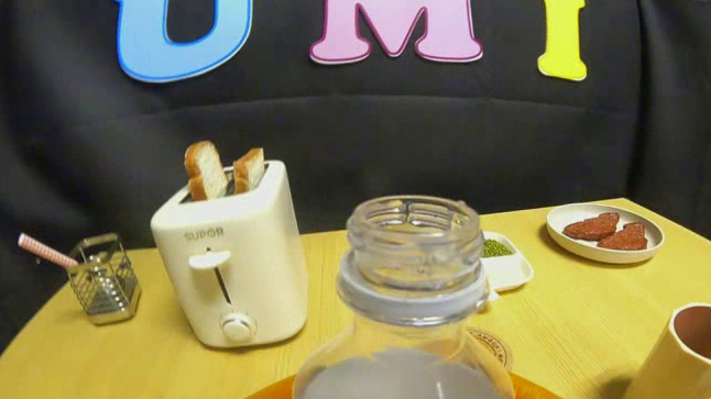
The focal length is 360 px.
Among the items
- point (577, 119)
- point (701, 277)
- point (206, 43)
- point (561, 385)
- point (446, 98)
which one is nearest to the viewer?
point (561, 385)

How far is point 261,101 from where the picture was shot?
0.605 m

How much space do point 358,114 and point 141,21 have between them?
491mm

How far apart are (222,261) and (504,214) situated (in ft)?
1.724

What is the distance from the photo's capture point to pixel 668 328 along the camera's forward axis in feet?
0.479

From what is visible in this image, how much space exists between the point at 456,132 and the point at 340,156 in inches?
9.38

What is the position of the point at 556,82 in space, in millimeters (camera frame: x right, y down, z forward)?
(460, -330, 717)

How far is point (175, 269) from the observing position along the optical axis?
0.922 feet

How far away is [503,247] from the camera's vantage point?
0.463 meters

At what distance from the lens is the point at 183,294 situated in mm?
291

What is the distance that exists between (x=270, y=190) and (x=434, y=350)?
252mm

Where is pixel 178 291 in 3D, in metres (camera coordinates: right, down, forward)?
(-0.164, 0.091, 0.291)

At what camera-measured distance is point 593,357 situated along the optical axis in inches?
9.61

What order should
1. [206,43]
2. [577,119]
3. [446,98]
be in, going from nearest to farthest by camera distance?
[206,43] → [446,98] → [577,119]

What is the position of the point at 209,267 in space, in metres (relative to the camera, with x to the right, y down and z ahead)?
(-0.117, 0.059, 0.265)

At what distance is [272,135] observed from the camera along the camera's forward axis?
62.5 cm

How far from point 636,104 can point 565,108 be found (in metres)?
0.345

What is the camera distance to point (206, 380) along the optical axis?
26.1 centimetres

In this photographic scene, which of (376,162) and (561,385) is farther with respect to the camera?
(376,162)

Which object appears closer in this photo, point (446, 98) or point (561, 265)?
point (561, 265)

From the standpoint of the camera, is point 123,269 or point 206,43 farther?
point 206,43

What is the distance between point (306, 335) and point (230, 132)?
0.438 meters

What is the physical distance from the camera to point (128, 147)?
0.564m
